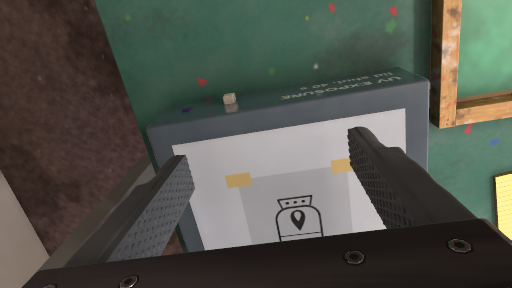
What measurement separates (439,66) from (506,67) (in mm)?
110

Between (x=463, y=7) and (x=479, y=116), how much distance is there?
0.153 m

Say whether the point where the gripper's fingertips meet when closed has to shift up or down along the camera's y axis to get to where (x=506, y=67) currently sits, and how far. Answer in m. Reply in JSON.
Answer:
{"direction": "up", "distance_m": 0.120}

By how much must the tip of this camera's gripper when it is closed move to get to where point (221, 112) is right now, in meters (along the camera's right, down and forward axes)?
(-0.052, -0.051, 0.219)

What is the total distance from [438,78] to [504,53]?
10.3 centimetres

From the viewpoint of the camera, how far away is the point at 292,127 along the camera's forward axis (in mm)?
394

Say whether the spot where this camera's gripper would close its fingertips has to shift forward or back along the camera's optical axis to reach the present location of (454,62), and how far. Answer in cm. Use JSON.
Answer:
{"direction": "forward", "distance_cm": 23.3}

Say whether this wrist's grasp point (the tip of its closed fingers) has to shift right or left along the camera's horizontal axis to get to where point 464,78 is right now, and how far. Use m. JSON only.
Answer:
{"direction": "right", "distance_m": 0.299}

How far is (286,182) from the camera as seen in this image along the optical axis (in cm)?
42.5

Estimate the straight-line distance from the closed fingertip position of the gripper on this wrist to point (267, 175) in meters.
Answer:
0.240

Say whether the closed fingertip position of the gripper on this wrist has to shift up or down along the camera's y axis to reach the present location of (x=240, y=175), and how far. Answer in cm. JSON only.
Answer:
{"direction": "down", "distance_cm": 3.4}

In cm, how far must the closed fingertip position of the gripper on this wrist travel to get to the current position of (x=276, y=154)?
22.5

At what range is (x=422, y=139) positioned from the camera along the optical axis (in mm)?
393

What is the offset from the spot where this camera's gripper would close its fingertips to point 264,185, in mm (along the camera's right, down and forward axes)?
(5, 48, 244)

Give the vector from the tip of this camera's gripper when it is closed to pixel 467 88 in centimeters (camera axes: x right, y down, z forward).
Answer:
(30.7, -9.2, 27.4)

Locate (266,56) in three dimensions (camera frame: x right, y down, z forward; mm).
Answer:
(16, -130, 460)

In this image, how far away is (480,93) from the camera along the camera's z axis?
1.514 feet

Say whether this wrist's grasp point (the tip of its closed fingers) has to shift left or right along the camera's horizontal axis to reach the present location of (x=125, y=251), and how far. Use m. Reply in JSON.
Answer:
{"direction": "left", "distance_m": 0.053}

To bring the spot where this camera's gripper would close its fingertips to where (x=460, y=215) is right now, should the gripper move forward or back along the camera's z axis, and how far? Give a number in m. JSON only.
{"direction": "back", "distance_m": 0.099}

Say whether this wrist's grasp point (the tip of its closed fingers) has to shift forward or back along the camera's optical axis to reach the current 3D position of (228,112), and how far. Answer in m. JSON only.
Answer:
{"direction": "forward", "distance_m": 0.213}
